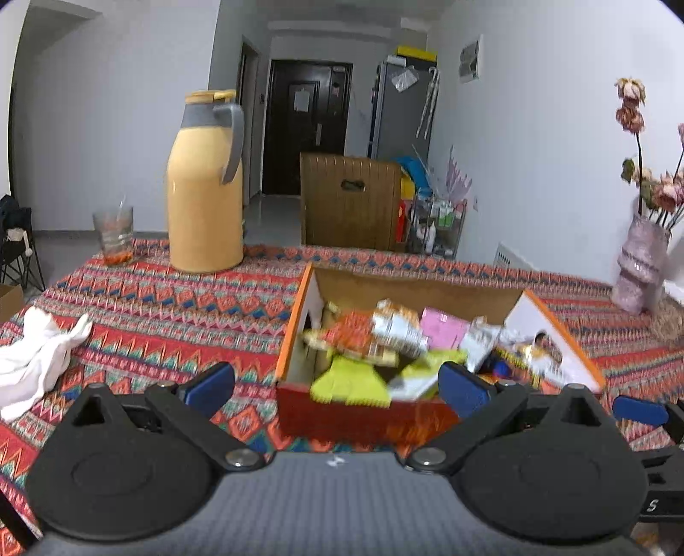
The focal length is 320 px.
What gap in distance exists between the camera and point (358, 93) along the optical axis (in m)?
4.050

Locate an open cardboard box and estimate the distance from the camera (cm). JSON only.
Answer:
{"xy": [294, 316], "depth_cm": 30.3}

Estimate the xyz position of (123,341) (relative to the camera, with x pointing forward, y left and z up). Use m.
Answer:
(0.333, 0.268, -0.070)

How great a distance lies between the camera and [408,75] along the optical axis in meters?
2.477

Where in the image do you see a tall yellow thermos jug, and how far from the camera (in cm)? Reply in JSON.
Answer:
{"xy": [205, 191], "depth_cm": 46.6}

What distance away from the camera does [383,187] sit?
1169 mm

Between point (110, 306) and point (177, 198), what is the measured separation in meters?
0.205

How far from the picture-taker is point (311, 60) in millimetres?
3778

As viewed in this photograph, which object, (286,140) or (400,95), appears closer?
(400,95)

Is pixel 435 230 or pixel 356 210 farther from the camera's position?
pixel 435 230

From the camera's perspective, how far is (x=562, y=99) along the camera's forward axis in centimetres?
91.6

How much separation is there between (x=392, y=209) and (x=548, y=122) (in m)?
0.848

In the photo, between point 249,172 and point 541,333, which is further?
point 249,172

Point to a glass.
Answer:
(115, 233)

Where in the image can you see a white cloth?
[34,362]

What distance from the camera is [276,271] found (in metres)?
0.555

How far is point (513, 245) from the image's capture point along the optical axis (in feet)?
4.609

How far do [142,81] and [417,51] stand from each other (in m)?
2.615

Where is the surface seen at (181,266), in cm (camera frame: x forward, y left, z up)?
(51.6, 27.5, 3.4)

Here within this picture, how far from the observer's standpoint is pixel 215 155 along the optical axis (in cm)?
44.7

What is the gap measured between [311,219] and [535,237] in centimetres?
97.7
